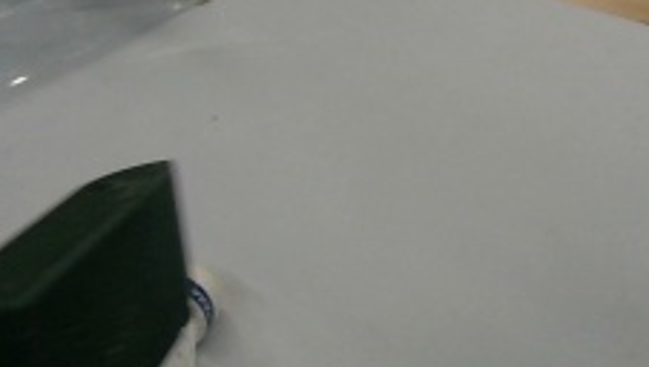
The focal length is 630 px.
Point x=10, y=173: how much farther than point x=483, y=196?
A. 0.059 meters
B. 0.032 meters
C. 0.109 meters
A.
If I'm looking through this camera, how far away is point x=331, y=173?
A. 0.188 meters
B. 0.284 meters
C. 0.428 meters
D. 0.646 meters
B.
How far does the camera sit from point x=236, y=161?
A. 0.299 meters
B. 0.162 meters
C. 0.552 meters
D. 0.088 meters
A.
